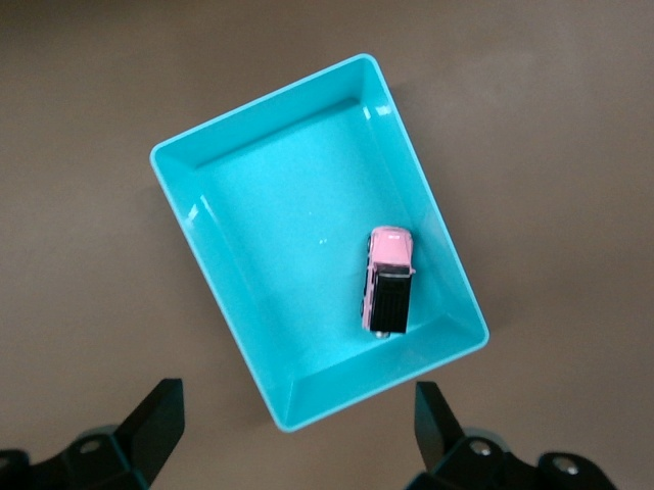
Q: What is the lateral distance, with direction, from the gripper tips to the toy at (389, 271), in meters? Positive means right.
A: +0.08
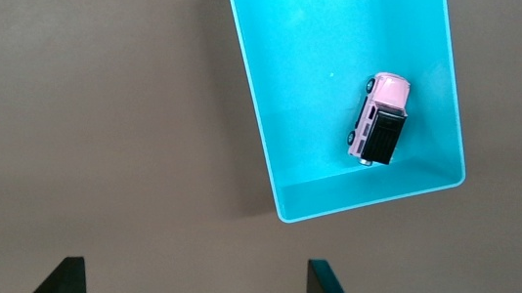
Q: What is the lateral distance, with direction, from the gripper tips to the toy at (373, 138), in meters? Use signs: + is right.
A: +0.22
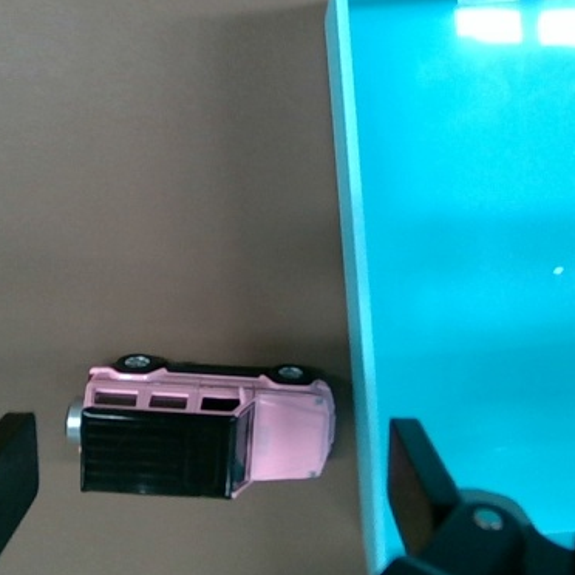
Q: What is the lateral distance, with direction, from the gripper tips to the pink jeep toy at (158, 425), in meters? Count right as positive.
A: -0.03
